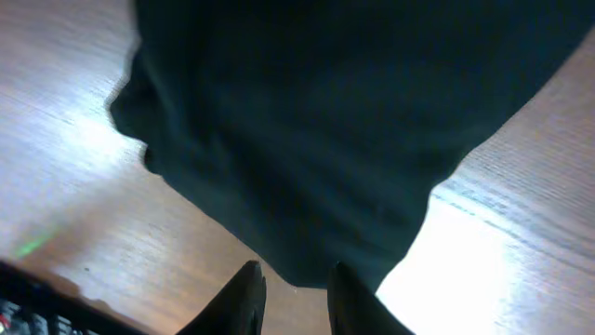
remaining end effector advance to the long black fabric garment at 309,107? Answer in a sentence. The long black fabric garment at 309,107 lies ahead of the gripper tips, along the gripper axis, by 0.113 m.
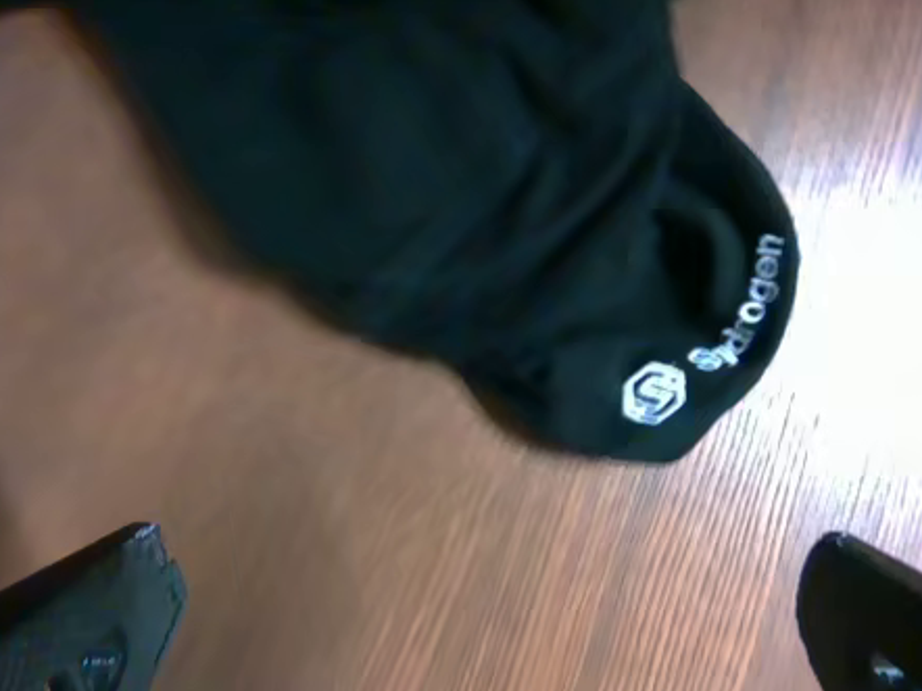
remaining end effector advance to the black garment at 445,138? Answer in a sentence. The black garment at 445,138 lies ahead of the gripper tips, along the gripper axis, by 0.141 m.
